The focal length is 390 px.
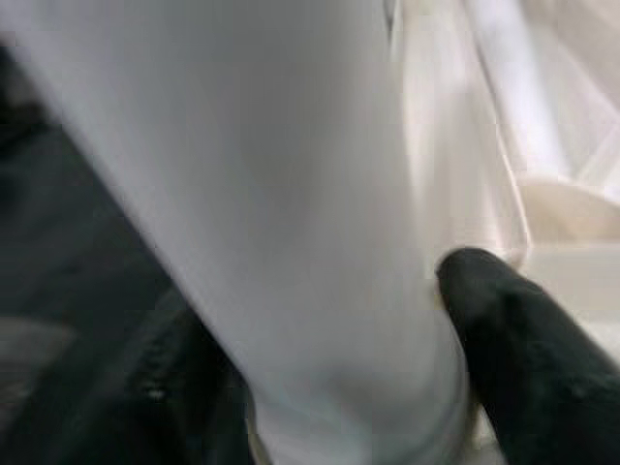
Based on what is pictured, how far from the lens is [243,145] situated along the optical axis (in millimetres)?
60

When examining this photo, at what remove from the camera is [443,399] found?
67 millimetres

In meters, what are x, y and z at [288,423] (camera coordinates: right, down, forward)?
(-0.004, 0.033, 0.065)

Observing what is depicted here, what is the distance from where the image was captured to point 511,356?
6.2cm

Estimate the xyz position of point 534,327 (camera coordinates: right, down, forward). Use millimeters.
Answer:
(36, 16, 63)

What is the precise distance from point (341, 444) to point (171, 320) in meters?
0.035

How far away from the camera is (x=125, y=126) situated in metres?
0.057

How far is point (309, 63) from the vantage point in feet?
0.193

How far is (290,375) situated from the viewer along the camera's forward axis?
2.42 inches

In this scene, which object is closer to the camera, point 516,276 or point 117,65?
point 117,65

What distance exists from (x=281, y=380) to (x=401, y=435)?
23 mm

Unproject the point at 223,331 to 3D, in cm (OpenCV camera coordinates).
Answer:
(-1.4, 1.6, 6.1)

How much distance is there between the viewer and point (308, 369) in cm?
6.1

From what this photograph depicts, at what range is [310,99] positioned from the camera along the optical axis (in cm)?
6.1

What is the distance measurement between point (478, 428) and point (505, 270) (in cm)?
2.9

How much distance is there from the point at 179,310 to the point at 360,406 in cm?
3.4

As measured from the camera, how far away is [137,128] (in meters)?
0.057

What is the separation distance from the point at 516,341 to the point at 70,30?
77mm
